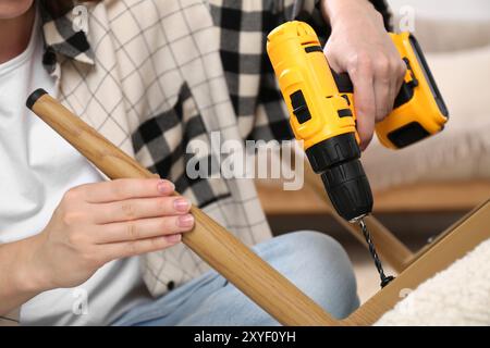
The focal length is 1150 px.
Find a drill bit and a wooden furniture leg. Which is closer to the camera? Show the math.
Drill bit: pixel (375, 255), depth ≈ 113.5 cm
Wooden furniture leg: pixel (201, 232), depth ≈ 98.4 cm
Depths: 98.4 < 113.5
Answer: wooden furniture leg
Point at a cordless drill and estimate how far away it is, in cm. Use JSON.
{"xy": [339, 119], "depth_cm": 108.4}
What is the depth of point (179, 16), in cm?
134.7
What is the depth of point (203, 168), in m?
1.38
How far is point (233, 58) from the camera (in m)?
1.40
